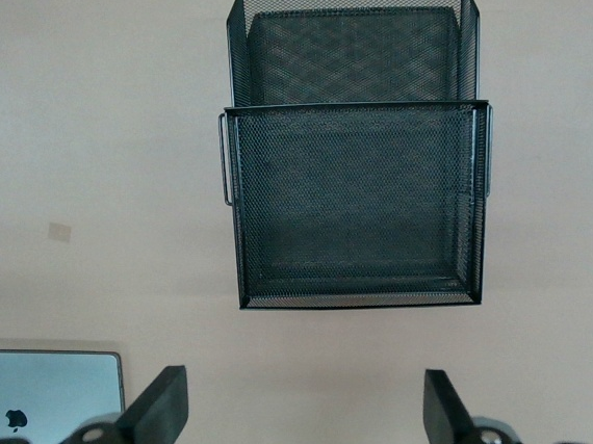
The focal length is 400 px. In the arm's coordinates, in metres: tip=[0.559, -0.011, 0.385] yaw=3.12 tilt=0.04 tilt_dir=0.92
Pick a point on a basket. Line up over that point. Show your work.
Basket: at (336, 217)
Going straight down, the gripper lands at: (331, 232)
Error right in the picture ≈ 0.008 m
Error up in the picture ≈ 0.021 m
Picture right, in the arm's axes = (cos(yaw), sin(yaw)) = (cos(3.12), sin(3.12)) = (-1.000, 0.022)
Picture up, in the arm's axes = (-sin(yaw), cos(yaw)) = (-0.022, -1.000)
Move = error right × picture right + error up × picture up = 0.008 × (-1.000, 0.022) + 0.021 × (-0.022, -1.000) = (-0.008, -0.021) m
New position = tip + move = (0.559, -0.011) + (-0.008, -0.021) = (0.551, -0.032) m
Distance to move = √((-0.008)² + (-0.021)²) = 0.022 m
Lined up already (within 0.02 m)? 0.022 ≥ 0.02, so no
